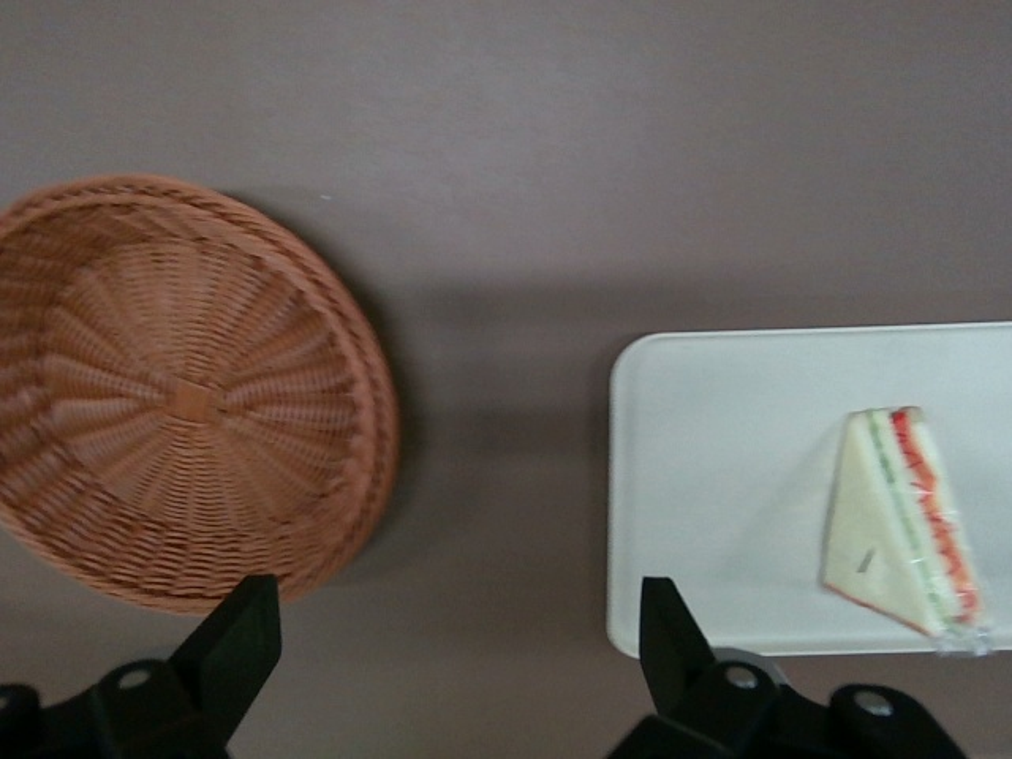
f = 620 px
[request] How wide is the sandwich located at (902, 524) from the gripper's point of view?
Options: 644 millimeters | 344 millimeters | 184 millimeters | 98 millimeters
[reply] 98 millimeters
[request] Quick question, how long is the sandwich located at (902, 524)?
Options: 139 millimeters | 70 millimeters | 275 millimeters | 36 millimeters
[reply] 139 millimeters
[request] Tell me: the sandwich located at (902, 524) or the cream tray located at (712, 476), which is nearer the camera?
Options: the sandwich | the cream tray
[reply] the sandwich
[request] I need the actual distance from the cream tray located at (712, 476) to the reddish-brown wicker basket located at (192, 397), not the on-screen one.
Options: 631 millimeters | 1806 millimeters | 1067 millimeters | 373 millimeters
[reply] 373 millimeters
